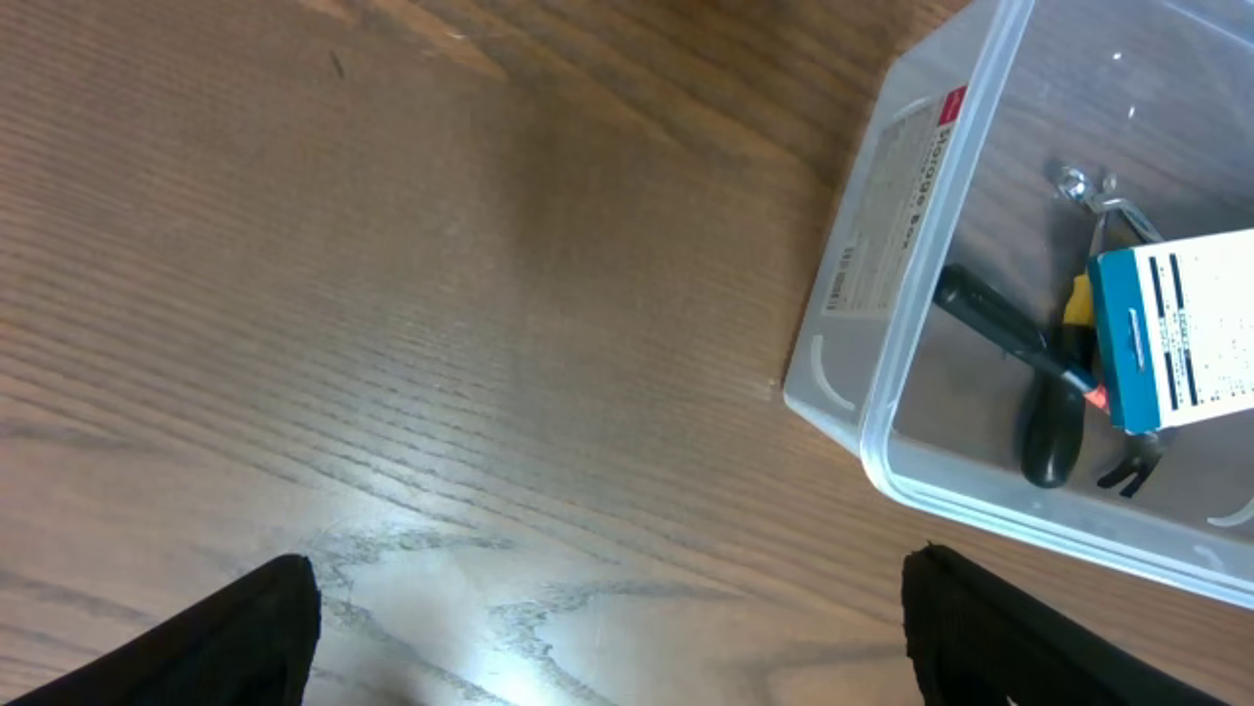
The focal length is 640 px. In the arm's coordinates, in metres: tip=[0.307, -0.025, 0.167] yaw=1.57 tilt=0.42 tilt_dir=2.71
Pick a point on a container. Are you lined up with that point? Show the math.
Container: at (1104, 87)
Spot straight below the gripper: (553, 399)
Error right in the image ≈ 0.258 m
Error up in the image ≈ 0.146 m
Image right, in the arm's axes = (cos(yaw), sin(yaw)) = (cos(1.57), sin(1.57)) = (0.001, 1.000)
Image up, in the arm's axes = (-sin(yaw), cos(yaw)) = (-1.000, 0.001)
Move = error right × image right + error up × image up = 0.258 × (0.001, 1.000) + 0.146 × (-1.000, 0.001) = (-0.146, 0.258) m
New position = tip + move = (0.307, -0.025) + (-0.146, 0.258) = (0.161, 0.233) m
Length of the move = √((-0.146)² + 0.258²) = 0.296 m
Lined up (within 0.02 m)? 0.296 ≥ 0.02, so no
